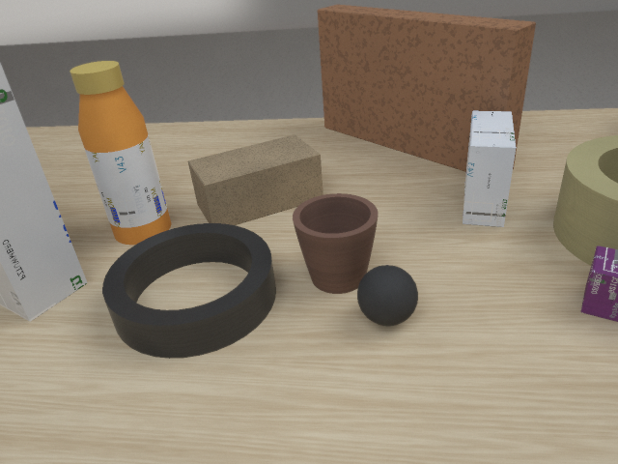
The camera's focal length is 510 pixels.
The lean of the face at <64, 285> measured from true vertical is 0 degrees.
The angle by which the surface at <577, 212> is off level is 90 degrees.
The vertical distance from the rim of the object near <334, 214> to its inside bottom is 4.1 cm.
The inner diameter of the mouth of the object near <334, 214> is 4.2 cm.
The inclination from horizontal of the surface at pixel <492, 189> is 90 degrees.
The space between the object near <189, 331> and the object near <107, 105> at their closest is 3.4 cm.
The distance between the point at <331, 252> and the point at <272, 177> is 11.5 cm.
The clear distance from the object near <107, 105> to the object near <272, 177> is 2.5 cm.
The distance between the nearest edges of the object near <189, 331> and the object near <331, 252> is 1.8 cm.
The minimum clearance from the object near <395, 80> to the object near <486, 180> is 0.5 cm.
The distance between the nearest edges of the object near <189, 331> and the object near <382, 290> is 5.2 cm.
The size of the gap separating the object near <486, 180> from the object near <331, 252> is 7.9 cm.
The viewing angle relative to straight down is 57 degrees.
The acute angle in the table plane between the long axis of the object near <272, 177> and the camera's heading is 68 degrees.
